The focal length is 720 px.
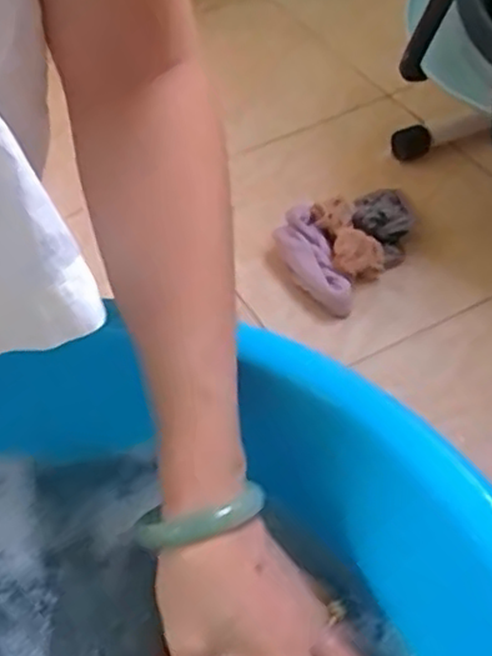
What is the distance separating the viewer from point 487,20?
0.584 meters

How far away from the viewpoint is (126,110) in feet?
1.099

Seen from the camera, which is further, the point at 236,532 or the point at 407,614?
the point at 407,614

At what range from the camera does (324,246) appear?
0.645 meters

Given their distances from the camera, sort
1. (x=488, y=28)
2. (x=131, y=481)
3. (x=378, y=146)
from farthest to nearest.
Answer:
1. (x=378, y=146)
2. (x=488, y=28)
3. (x=131, y=481)

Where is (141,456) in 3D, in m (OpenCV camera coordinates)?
(-0.067, 0.083, 0.464)

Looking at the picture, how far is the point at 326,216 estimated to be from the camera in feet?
2.134

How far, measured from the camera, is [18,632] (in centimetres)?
40.4

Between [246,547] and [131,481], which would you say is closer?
[246,547]

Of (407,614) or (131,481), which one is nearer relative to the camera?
(407,614)

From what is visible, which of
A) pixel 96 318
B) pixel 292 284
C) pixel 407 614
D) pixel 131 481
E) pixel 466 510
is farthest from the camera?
pixel 292 284

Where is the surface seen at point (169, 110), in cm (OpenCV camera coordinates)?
(-3.6, -10.0, 33.3)

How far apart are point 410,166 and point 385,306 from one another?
0.190m

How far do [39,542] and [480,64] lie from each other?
492mm

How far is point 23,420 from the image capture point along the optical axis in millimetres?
474

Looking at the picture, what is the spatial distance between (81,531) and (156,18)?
0.978ft

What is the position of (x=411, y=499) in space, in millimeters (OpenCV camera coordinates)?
(80, 83, 355)

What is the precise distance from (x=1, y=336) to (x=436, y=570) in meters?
0.230

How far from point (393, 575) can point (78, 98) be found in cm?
29.1

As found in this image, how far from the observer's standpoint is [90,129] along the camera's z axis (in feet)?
1.138

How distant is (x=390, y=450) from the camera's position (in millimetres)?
363

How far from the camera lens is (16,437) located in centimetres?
47.3

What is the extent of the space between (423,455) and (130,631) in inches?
7.44
